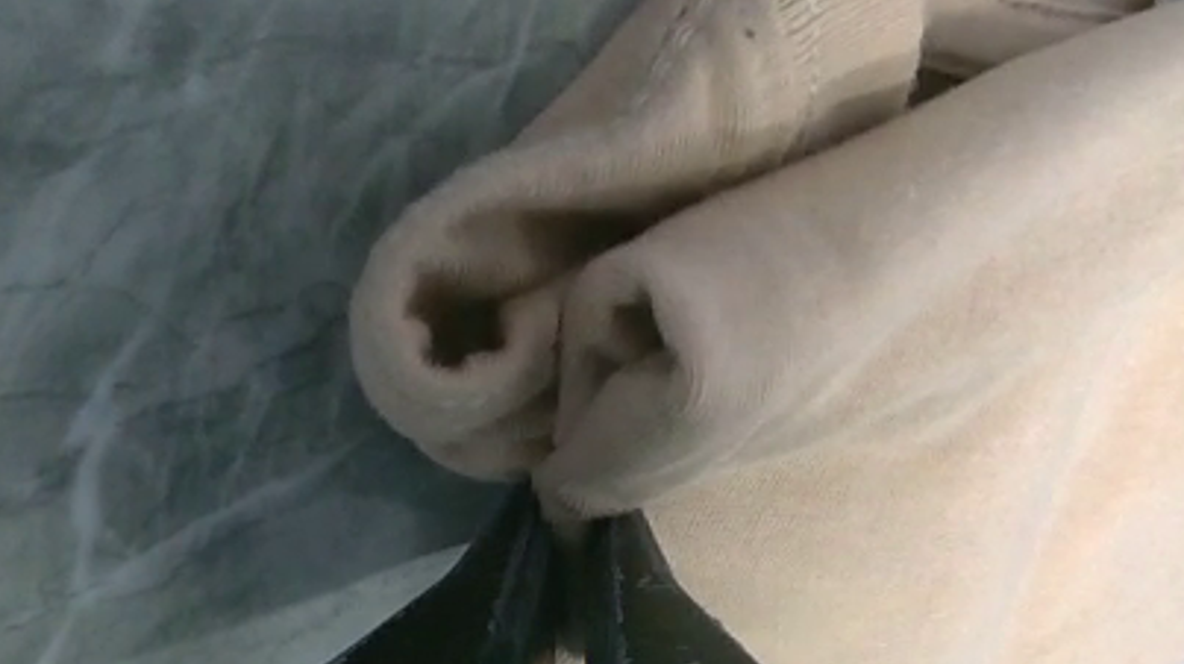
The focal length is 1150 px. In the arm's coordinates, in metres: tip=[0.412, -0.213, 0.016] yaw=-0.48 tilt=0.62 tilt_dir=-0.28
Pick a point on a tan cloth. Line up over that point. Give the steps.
Tan cloth: pixel (985, 389)
Going straight down, the gripper lands at: (558, 486)
Offset right in the image ≈ 0.048 m
Offset up in the image ≈ 0.014 m
Image right, in the arm's axes = (cos(yaw), sin(yaw)) = (cos(-0.48), sin(-0.48)) = (0.887, -0.462)
Image up, in the arm's axes = (-sin(yaw), cos(yaw)) = (0.462, 0.887)
Move = offset right × image right + offset up × image up = 0.048 × (0.887, -0.462) + 0.014 × (0.462, 0.887) = (0.049, -0.010) m
Target = tip + move = (0.412, -0.213) + (0.049, -0.010) = (0.461, -0.223) m
Distance to move = √(0.049² + (-0.010)²) = 0.050 m
Lined up before the move (within 0.02 m)? 0.050 ≥ 0.02, so no
